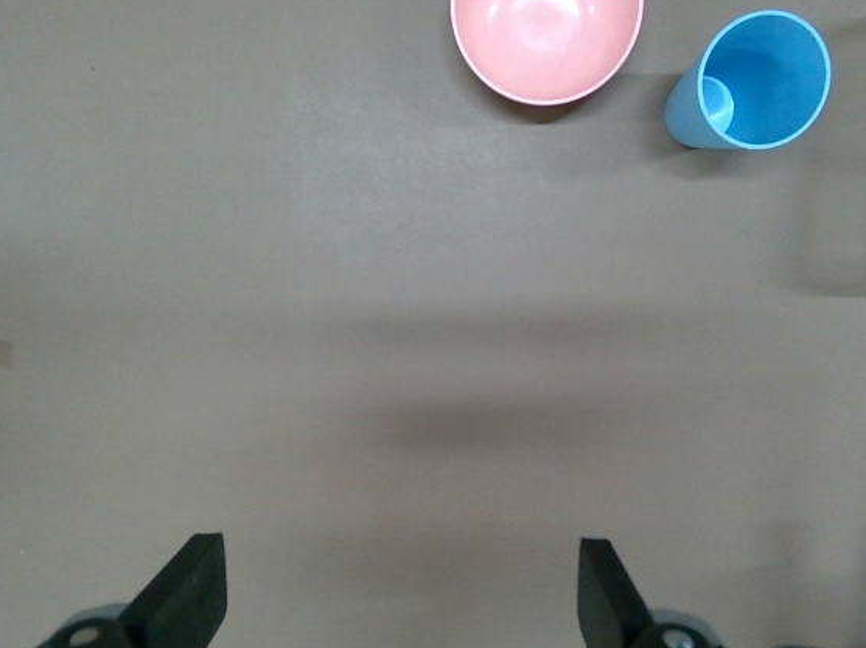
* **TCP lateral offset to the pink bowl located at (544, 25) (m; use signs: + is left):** -0.089
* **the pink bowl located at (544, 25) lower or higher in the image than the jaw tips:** higher
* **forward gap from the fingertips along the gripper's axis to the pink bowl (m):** 0.328
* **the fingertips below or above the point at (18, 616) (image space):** above
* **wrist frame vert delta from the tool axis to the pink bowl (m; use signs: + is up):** 0.259
